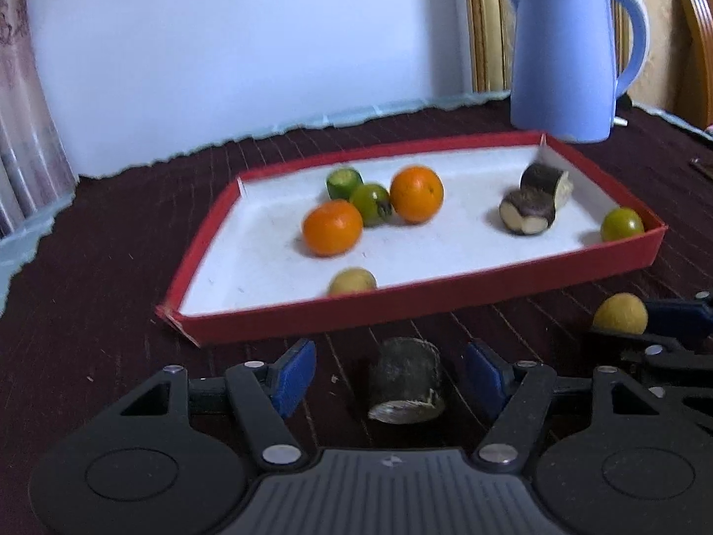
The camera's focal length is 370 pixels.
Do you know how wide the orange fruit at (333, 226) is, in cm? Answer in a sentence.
A gripper closing on the orange fruit at (333, 226) needs an opening of about 4.5 cm.

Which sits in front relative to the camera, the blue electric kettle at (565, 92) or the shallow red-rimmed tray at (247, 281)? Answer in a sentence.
Of the two, the blue electric kettle at (565, 92) and the shallow red-rimmed tray at (247, 281), the one nearest the camera is the shallow red-rimmed tray.

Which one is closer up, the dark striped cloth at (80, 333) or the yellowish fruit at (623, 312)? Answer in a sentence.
Of the yellowish fruit at (623, 312) and the dark striped cloth at (80, 333), the one nearer the lens is the yellowish fruit.

